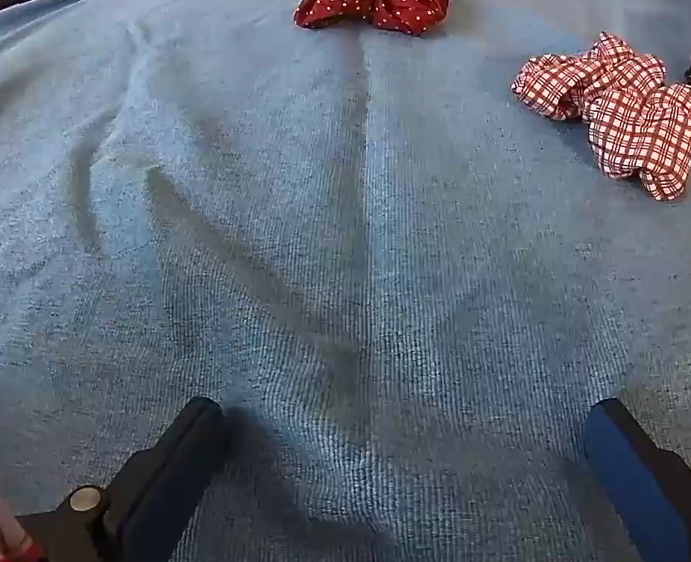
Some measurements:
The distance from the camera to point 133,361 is 131 mm.
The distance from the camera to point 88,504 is 67 mm.
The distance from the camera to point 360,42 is 233 mm.
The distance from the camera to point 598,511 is 89 mm.
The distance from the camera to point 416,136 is 180 mm.
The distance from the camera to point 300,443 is 108 mm.
